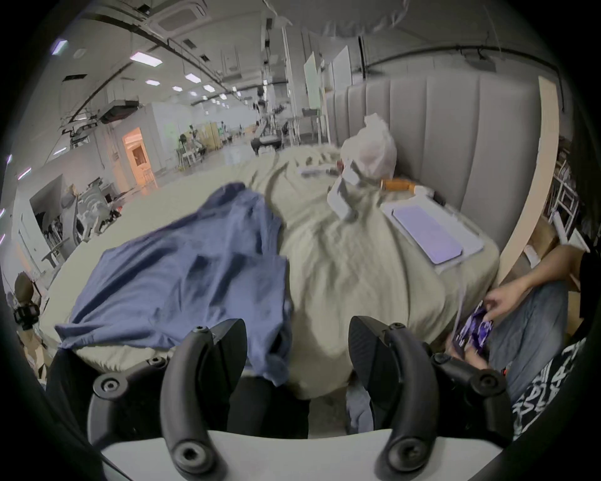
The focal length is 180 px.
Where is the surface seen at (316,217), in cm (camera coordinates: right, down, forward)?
(3.5, -5.1, 37.7)

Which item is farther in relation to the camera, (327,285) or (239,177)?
(239,177)

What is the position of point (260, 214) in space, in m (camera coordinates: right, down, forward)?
(-0.089, -0.057, 0.381)

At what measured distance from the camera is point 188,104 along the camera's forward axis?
183.78 inches

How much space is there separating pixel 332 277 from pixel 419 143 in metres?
0.463

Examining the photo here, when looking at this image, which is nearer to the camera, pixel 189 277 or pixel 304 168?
pixel 189 277

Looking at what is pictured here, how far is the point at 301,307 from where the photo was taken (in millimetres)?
218

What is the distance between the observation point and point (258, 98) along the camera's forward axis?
303.3 cm

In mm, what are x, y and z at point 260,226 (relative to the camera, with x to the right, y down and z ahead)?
(-81, -29, 354)

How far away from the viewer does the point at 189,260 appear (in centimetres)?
31.3

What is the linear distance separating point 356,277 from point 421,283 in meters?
0.099

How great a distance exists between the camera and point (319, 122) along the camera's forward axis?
3.668m

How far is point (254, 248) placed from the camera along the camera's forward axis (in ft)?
1.012

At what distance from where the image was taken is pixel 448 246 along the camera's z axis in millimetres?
242

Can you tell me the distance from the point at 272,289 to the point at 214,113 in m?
7.845

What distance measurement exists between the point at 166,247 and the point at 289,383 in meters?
0.392

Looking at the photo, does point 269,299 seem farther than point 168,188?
No

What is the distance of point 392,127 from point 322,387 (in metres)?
0.683

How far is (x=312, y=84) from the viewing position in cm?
297.2

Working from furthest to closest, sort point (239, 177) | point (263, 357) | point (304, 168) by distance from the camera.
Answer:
point (239, 177) → point (304, 168) → point (263, 357)

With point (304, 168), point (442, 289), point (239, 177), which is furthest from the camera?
point (239, 177)

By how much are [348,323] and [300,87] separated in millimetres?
6195

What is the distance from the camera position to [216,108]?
517.5 cm
